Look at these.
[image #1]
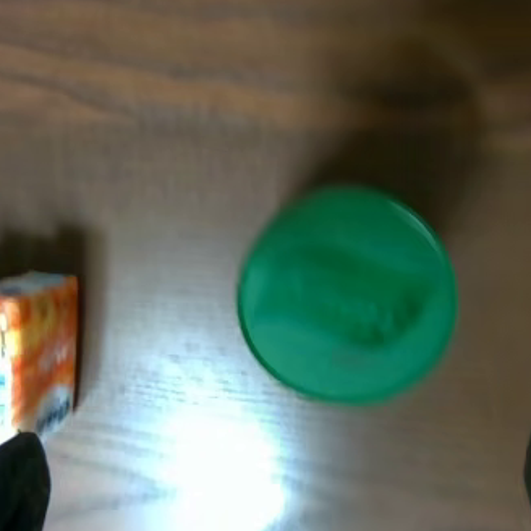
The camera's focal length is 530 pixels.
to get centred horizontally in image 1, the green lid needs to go left.
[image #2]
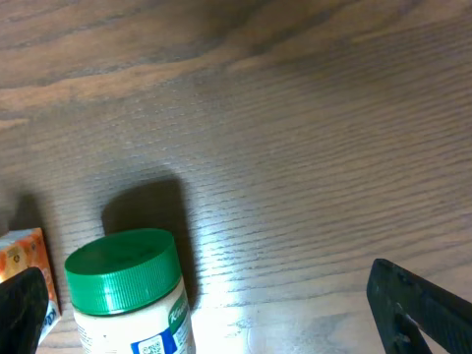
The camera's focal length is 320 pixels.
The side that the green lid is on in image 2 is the left.
